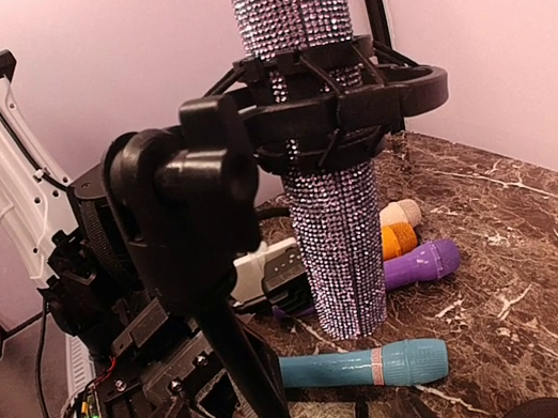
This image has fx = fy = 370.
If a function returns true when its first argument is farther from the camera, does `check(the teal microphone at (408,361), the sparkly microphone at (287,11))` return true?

yes

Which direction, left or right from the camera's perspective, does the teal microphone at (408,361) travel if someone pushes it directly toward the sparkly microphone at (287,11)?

left

